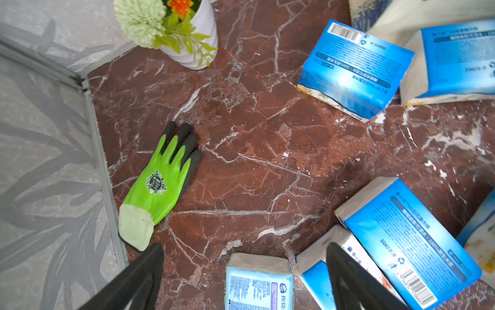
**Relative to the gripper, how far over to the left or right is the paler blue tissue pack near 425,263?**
right 0.217 meters

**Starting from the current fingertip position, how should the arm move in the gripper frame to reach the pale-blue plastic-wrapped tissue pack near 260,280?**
right 0.020 meters, down 0.178 meters, forward 0.085 meters

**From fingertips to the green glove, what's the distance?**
around 0.294 meters

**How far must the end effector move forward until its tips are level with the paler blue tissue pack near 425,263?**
around 0.069 meters

